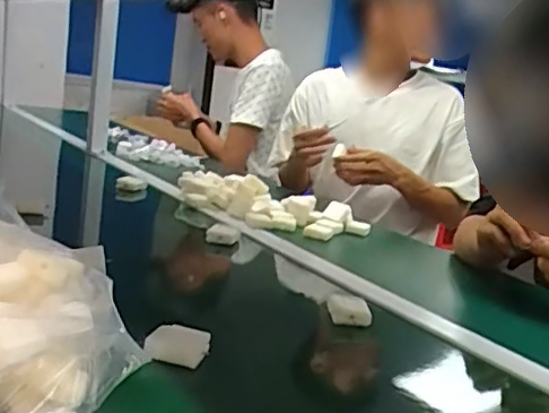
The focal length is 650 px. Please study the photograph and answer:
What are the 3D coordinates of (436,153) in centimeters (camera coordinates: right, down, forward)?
(34.4, -11.3, 138.8)

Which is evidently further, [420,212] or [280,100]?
[280,100]

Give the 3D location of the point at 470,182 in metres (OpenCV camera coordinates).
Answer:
(0.414, -0.050, 1.381)

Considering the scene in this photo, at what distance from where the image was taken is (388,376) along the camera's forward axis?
1.63 meters

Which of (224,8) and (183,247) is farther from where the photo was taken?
(183,247)

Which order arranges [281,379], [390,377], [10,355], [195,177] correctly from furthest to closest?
[281,379], [390,377], [195,177], [10,355]

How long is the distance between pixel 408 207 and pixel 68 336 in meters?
1.03

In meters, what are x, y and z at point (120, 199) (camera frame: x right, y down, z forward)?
(-0.278, -0.012, 1.180)

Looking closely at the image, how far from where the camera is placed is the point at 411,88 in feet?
4.30

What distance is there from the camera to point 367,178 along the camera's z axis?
131.3 cm

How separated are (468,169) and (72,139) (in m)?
1.06

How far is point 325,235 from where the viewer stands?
1.04 meters

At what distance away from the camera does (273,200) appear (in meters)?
1.17

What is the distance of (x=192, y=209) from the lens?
1137mm

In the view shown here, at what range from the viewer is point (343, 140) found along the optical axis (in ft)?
4.35

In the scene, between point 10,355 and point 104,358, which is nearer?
point 10,355

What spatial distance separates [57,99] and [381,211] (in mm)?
1621

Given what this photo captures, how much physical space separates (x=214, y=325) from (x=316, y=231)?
0.93 meters

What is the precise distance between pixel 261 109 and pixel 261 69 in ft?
0.34

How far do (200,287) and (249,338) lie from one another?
0.21 meters

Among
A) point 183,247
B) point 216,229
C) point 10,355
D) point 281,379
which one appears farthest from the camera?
point 183,247

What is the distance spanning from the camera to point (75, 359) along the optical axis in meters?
0.46

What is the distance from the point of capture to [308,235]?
1.04m
